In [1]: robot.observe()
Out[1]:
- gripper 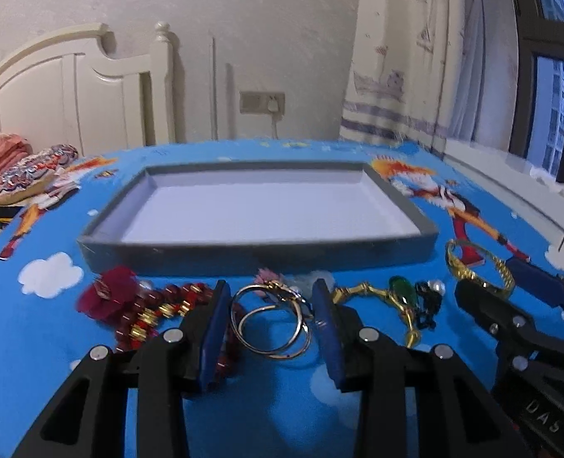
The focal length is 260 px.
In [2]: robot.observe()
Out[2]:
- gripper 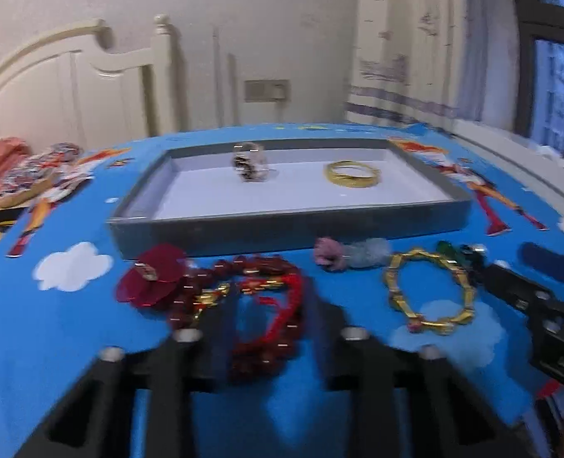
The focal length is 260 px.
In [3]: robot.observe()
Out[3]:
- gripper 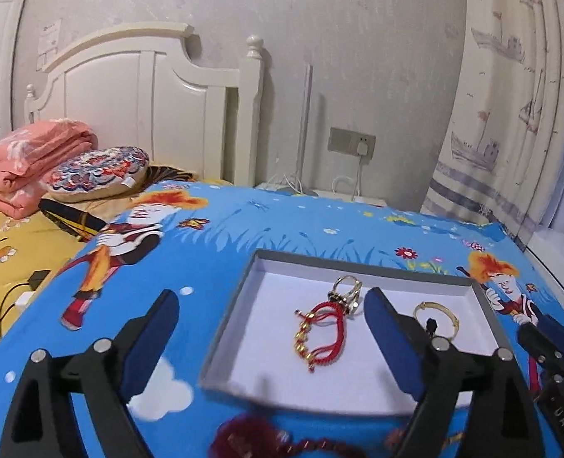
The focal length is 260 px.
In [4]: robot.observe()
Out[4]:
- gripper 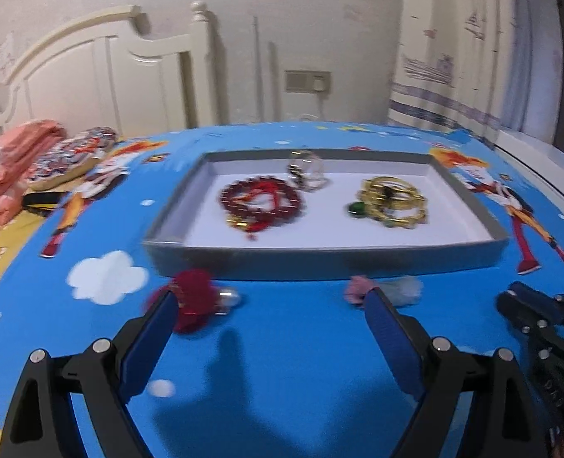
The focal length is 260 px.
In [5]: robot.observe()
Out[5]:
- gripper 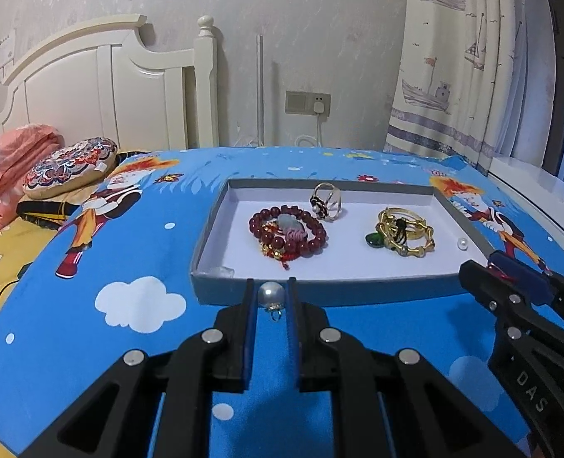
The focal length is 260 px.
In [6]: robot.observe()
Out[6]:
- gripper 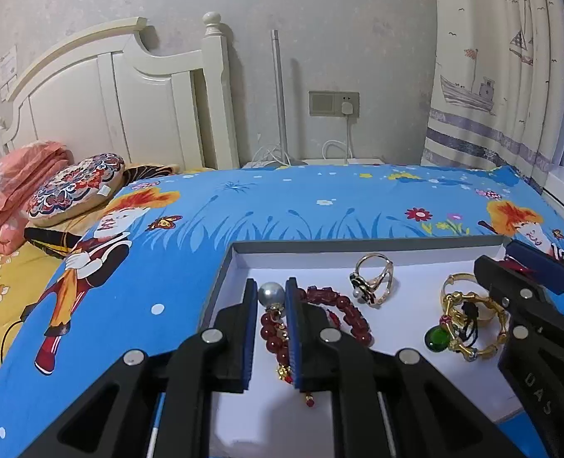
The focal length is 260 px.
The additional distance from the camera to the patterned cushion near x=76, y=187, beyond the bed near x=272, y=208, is 191 millimetres.
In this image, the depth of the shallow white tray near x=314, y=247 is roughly 221 millimetres.
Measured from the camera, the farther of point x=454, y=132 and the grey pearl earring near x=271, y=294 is point x=454, y=132.
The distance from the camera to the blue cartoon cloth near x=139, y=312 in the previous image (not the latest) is 176 millimetres.
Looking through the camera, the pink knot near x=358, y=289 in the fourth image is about 152 millimetres away.
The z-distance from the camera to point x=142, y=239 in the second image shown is 155 millimetres.
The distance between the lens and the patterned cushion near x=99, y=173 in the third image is 589 millimetres.
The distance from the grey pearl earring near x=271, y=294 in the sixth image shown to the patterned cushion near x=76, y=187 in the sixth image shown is 688 millimetres.
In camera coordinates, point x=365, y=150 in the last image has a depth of 886 millimetres.
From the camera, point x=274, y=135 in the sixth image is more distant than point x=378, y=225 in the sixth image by 581 millimetres.
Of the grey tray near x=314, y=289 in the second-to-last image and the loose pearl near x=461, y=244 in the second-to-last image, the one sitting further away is the loose pearl.
